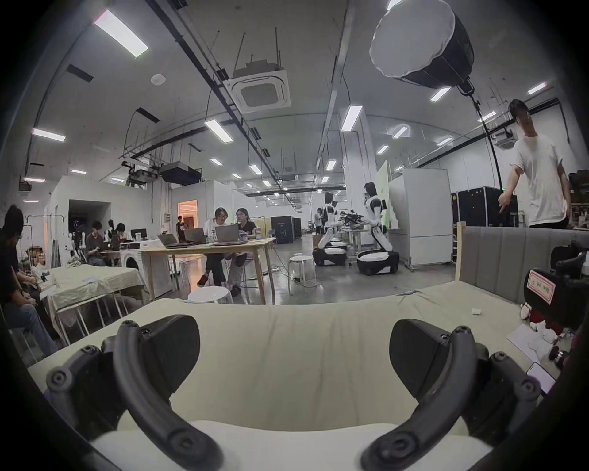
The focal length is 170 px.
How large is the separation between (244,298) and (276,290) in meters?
0.486

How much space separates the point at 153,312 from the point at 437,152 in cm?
968.9

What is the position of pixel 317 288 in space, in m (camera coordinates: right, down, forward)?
(0.313, 0.734, 2.351)

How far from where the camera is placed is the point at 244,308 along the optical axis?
0.842 m

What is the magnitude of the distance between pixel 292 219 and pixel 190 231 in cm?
634.4

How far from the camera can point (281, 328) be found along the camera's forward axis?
25.59 inches

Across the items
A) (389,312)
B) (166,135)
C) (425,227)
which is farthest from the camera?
(166,135)

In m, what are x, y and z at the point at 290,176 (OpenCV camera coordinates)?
(-0.218, -3.082, 8.683)

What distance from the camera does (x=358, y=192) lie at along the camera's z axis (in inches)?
216.49

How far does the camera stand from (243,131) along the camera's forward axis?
4.030 m

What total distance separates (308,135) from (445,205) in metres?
6.264

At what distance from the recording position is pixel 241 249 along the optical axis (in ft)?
5.324

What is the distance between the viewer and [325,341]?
1.766ft

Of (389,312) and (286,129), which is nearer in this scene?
(389,312)

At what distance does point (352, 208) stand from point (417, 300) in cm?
518.8

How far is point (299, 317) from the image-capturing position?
2.396 ft

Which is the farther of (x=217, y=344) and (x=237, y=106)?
(x=237, y=106)

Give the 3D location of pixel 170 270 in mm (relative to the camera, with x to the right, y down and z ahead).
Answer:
(-2014, 553, 2326)

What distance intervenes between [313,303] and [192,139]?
7.956 meters

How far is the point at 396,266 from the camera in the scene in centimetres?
251.3

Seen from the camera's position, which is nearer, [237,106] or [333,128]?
[237,106]

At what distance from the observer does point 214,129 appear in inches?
135.69

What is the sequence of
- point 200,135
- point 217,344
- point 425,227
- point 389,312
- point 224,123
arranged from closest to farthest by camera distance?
point 217,344
point 389,312
point 425,227
point 224,123
point 200,135
